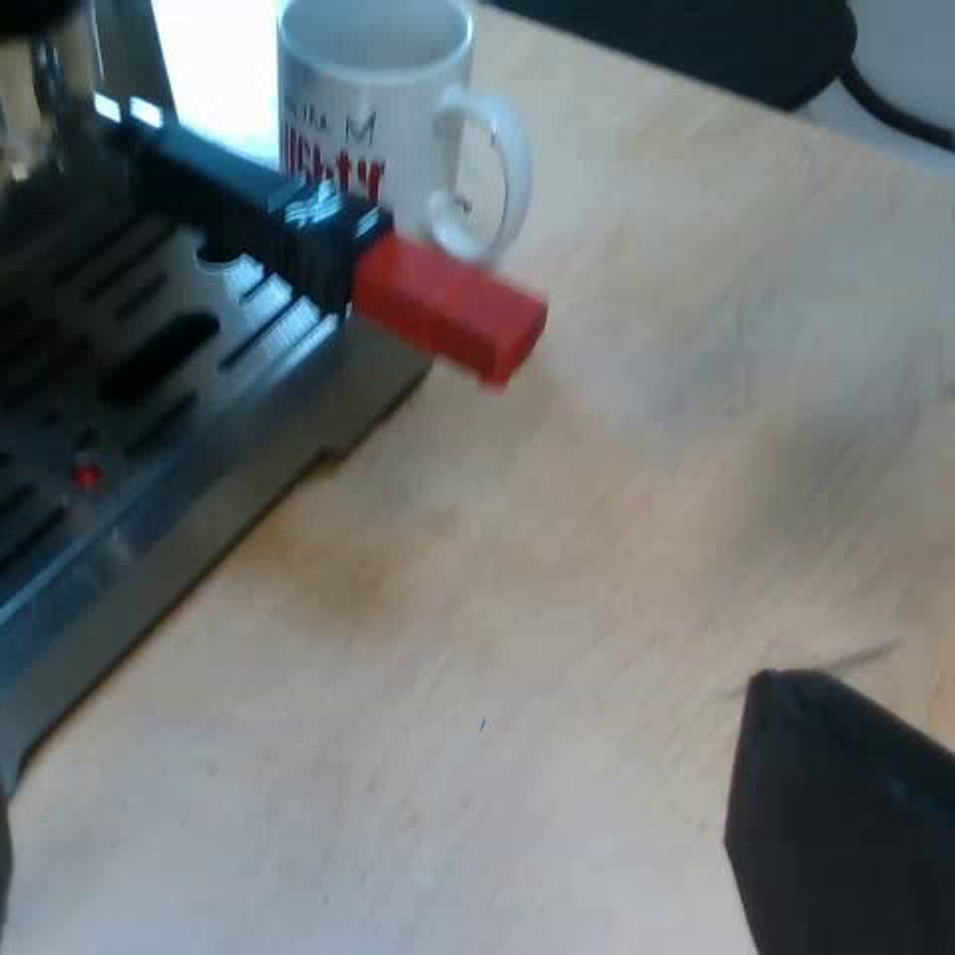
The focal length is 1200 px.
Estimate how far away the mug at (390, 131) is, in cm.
50.9
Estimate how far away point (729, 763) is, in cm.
38.8
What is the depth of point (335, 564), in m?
0.435
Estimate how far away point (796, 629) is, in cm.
42.1
